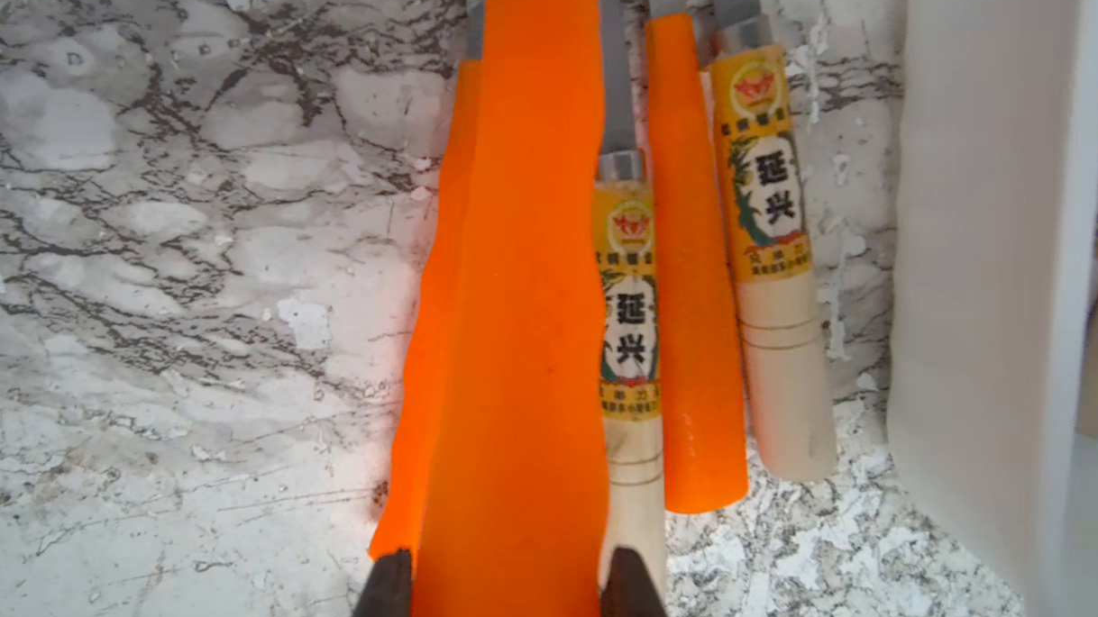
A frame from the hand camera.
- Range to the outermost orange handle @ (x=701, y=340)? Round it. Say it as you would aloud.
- Seven inches
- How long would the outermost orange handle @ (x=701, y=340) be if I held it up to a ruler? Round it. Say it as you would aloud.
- Six inches
